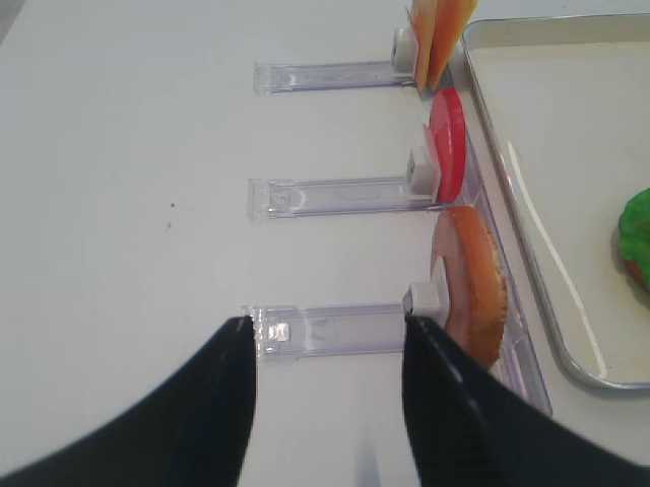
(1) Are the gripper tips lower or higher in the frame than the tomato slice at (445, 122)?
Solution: In the frame, the gripper tips appear lower than the tomato slice at (445, 122).
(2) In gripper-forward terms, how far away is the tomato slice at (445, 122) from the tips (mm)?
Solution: About 244 mm, forward only.
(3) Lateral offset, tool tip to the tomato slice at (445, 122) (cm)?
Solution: 8.4 cm to the right.
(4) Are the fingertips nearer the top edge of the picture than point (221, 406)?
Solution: Yes.
